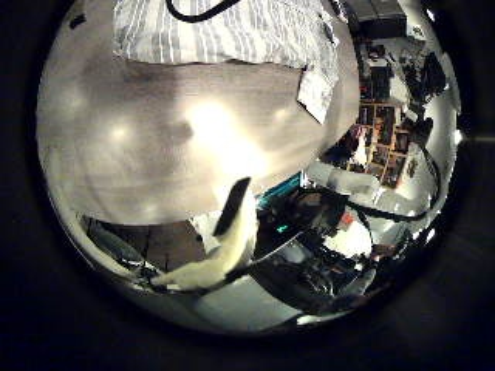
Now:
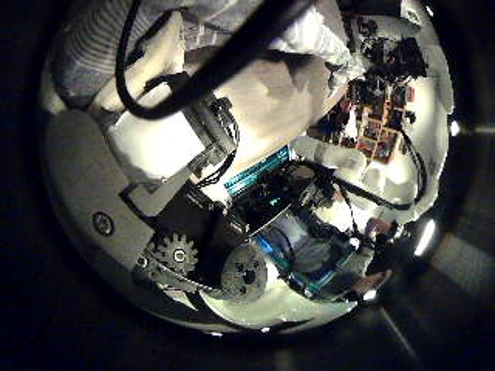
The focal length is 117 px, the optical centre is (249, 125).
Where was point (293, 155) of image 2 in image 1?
[304, 181]
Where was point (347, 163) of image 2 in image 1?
[360, 188]
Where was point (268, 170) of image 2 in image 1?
[279, 196]
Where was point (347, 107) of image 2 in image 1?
[356, 133]
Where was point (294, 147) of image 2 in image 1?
[308, 173]
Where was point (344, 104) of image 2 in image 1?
[353, 130]
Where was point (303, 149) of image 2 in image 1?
[317, 174]
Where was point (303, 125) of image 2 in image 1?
[317, 151]
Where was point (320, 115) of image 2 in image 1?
[333, 141]
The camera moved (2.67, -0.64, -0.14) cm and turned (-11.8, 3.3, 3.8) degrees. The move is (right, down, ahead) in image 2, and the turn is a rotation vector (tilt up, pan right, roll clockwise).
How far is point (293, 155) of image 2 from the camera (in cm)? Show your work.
Match in image 1: (304, 181)
Lens distortion: too large to triangulate
Estimated depth ≈ 53.9 cm
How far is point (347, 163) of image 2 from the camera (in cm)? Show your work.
Match in image 1: (360, 188)
Lens distortion: too large to triangulate
Estimated depth ≈ 32.1 cm
